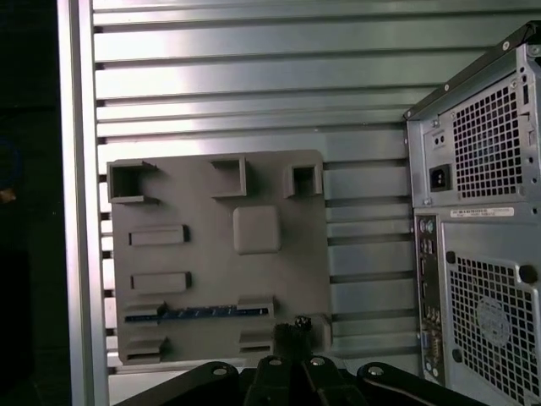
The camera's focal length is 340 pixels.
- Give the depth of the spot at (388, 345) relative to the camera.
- ~0.349 m.
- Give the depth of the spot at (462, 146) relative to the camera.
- ~0.278 m.
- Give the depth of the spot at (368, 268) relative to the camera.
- ~0.351 m.
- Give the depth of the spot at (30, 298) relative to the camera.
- ~1.154 m.
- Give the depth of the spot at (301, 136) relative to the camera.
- ~0.353 m.
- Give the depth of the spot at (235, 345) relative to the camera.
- ~0.339 m.
